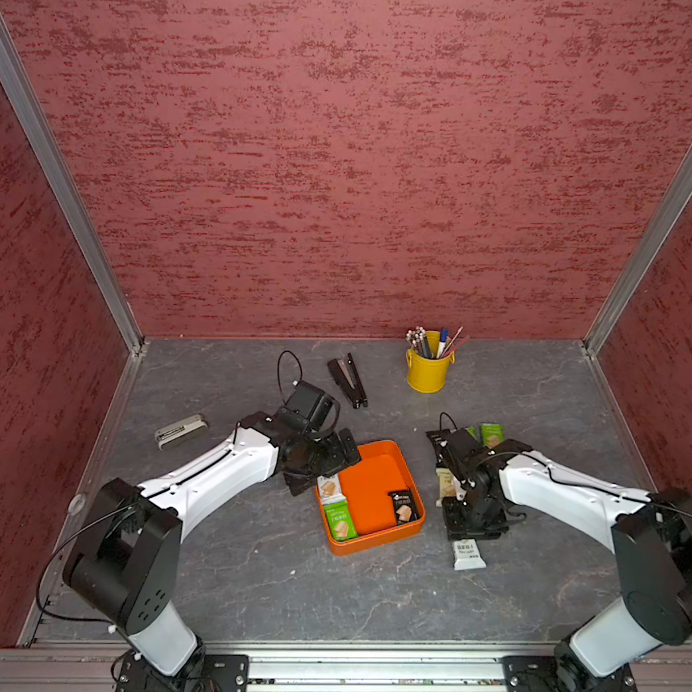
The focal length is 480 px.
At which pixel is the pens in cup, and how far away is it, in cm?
(438, 343), 109.7 cm
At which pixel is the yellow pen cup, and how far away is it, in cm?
(427, 375), 111.3 cm
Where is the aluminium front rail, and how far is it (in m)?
(282, 681), 0.767 m
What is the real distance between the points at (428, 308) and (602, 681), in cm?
81.9
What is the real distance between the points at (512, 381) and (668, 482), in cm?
37.7
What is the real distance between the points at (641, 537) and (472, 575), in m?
0.46
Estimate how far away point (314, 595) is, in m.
0.84
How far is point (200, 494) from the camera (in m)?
0.51
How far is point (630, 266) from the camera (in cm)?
107.1
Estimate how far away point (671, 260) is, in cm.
99.0
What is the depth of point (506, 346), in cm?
123.9
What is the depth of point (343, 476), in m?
0.97
